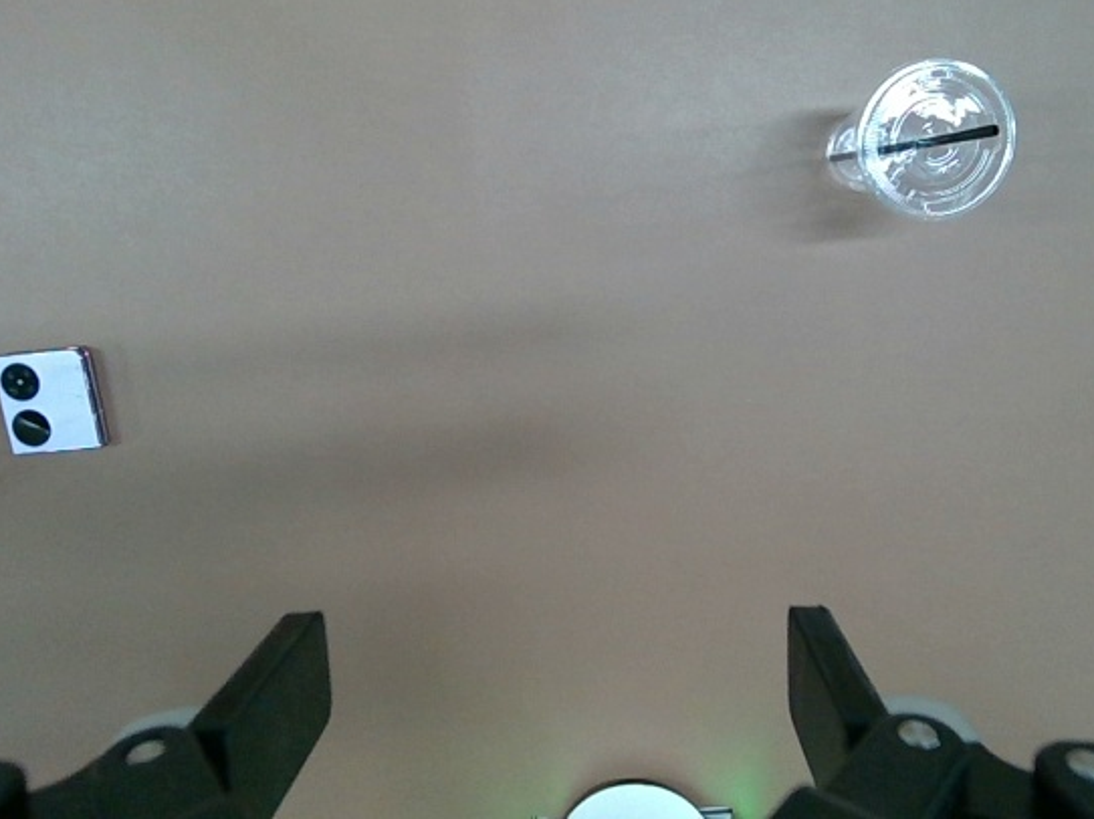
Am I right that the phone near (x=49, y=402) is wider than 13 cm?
no
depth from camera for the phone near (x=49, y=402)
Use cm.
That's 63.8 cm.
